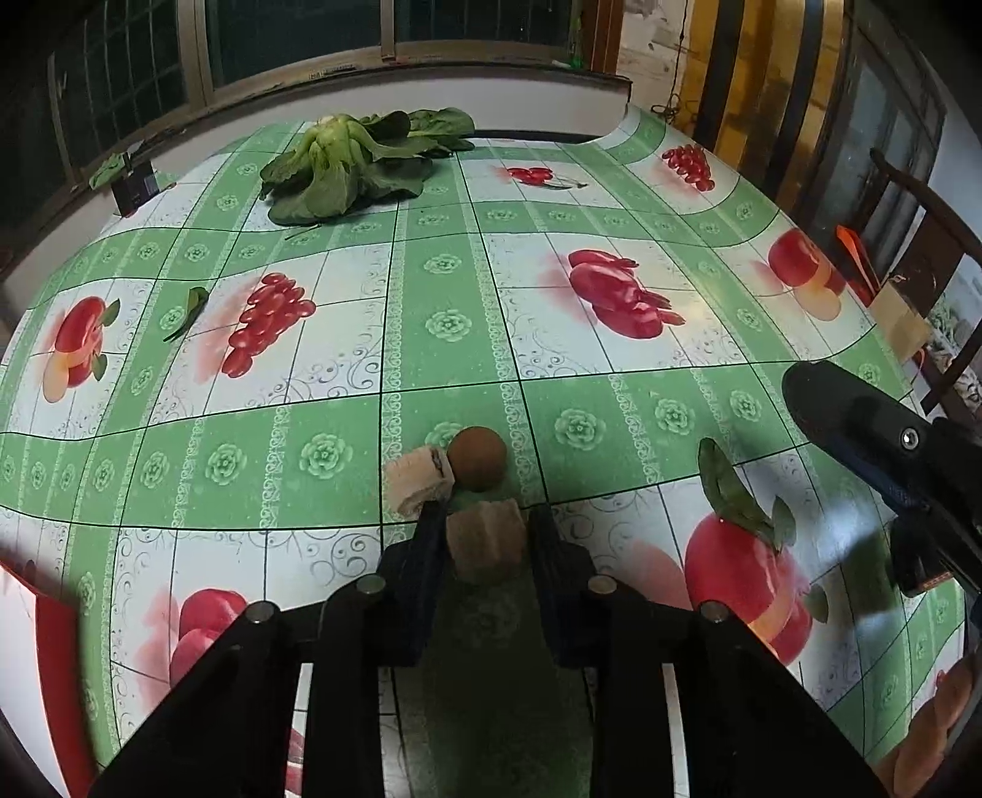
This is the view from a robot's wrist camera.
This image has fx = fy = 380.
To bring the tan fruit cube near x=485, y=553 toward the loose leaf, should the gripper drag it rightward in the image? No.
Suppose one were moved onto the camera's line of sight to the other, both keeping their distances. Which of the tan fruit cube near x=485, y=553 or the loose leaf would be blocked? The loose leaf.
Would the round brown fruit near x=477, y=459 need a longer hook than the loose leaf to pull it in to the camera? No.
Suppose the image is rotated 180 degrees. Which of the loose leaf or the tan fruit cube near x=485, y=553 would end up nearer the top edge? The tan fruit cube.
A horizontal line sweeps down the photo from the top edge. Which of the loose leaf or the round brown fruit near x=477, y=459 does it touch first? The loose leaf.
Because of the loose leaf, which side of the frame is the risky lane, right or left? Left.
